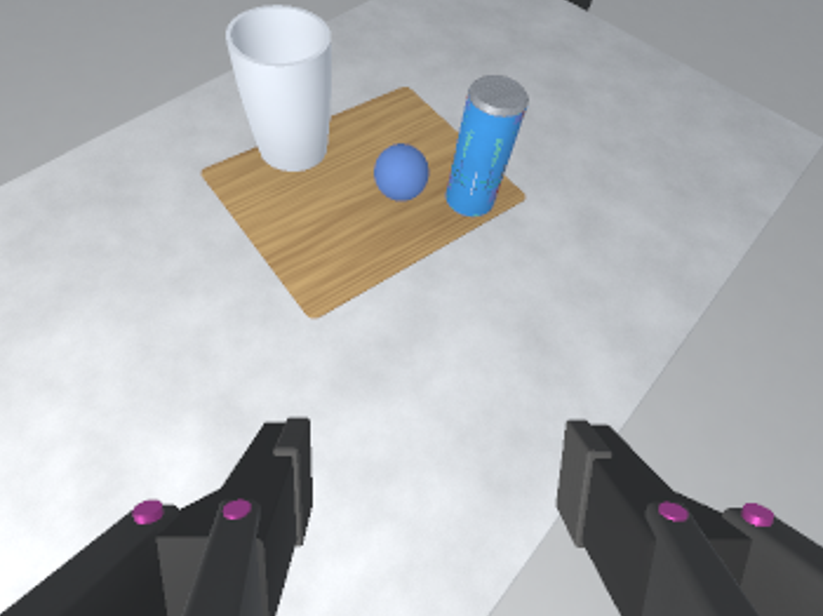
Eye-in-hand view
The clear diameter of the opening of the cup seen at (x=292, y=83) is 84 mm.
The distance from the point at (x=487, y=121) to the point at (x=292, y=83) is 177 mm.
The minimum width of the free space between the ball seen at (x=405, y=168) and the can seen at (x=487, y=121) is 22 mm.
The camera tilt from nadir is 32 degrees.
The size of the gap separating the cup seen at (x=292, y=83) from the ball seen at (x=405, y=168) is 63 mm.
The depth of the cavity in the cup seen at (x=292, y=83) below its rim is 122 mm.
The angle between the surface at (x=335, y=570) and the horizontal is 0 degrees.
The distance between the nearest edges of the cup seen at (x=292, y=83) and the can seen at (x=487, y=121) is 133 mm.
